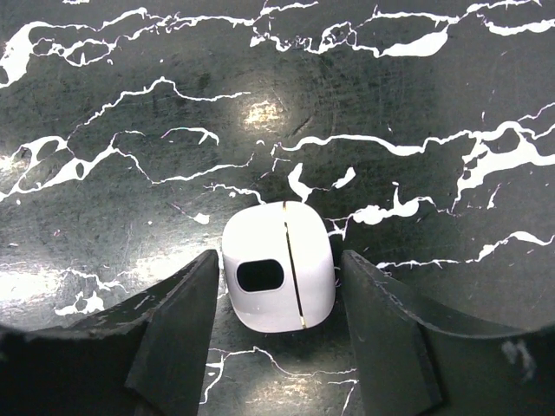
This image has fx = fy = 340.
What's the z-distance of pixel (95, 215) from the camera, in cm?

16.5

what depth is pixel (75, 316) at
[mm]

170

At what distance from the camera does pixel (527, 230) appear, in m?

0.144

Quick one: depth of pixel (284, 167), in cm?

15.4

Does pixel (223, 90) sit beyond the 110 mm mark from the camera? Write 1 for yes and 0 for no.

1

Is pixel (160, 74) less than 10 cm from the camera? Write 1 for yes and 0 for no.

0

